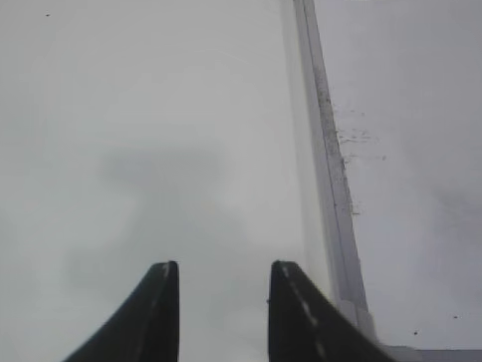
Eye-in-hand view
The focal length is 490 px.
Current distance from fingertips to the board at x=434, y=145?
about 327 millimetres
